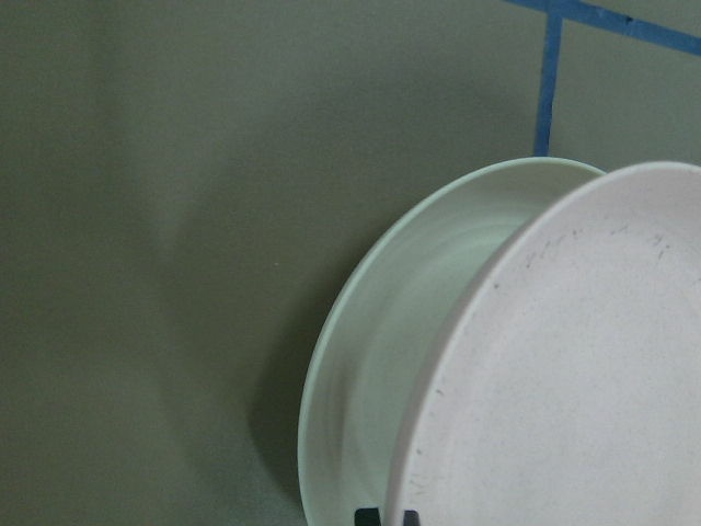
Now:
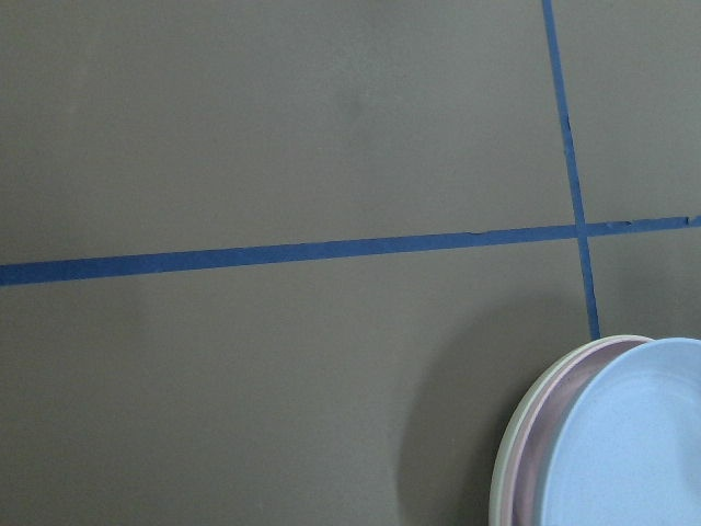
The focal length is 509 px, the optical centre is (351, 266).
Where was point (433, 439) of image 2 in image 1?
[240, 252]
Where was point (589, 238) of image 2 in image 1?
[566, 21]
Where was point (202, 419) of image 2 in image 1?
out of view
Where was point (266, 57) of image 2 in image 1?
out of view
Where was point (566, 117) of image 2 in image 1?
out of view
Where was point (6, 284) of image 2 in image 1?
out of view
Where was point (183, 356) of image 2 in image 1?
out of view
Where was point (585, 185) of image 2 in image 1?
out of view
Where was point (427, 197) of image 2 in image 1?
out of view
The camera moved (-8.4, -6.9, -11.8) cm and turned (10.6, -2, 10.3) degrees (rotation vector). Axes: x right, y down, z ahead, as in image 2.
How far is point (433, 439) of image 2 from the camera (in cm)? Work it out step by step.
In image 1: (240, 252)
Lens distortion: small
With the camera's turn undone = (240, 252) rotated by (-10.6, 2, -10.3) degrees = (265, 365)
Parallax in x = 265 − 433 = -168 px
Pixels from centre = 265 − 351 = -86 px
Depth = (focal length × move right − pixels from centre × move ahead) / parallax = (509 × (-8.4) − (-86) × (-11.8)) / (-168) = (-4275.6 − 1014.8) / (-168) = -5290.4 / (-168) = 31.5 cm
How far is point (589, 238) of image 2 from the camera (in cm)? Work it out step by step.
In image 1: (566, 21)
Lens distortion: small
With the camera's turn undone = (566, 21) rotated by (-10.6, 2, -10.3) degrees = (534, 93)
Parallax in y = 93 − 238 = -145 px
Pixels from centre = 93 − 266 = -173 px
Depth = (focal length × move down − pixels from centre × move ahead) / parallax = (509 × (-6.9) − (-173) × (-11.8)) / (-145) = (-3512.1 − 2041.4) / (-145) = -5553.5 / (-145) = 38.3 cm
